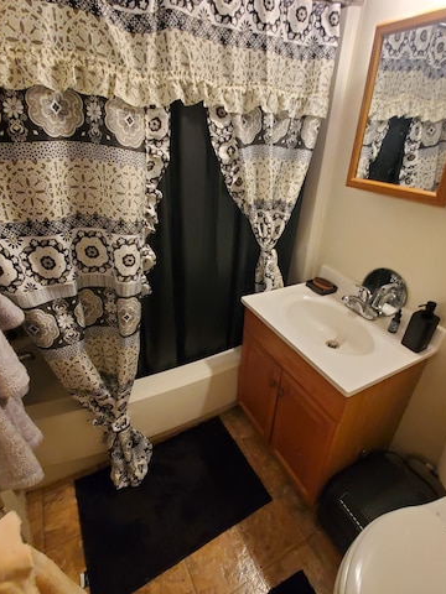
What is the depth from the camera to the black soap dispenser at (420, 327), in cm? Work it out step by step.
Edges: (433, 301), (412, 351)
Real size across the view ≈ 18.7 cm
Apparent size = √((433 − 412)² + (351 − 301)²) = 54 px
Focal length ≈ 310 px
Depth = focal length × real size / apparent size = 310 × 18.7 / 54 = 107.4 cm
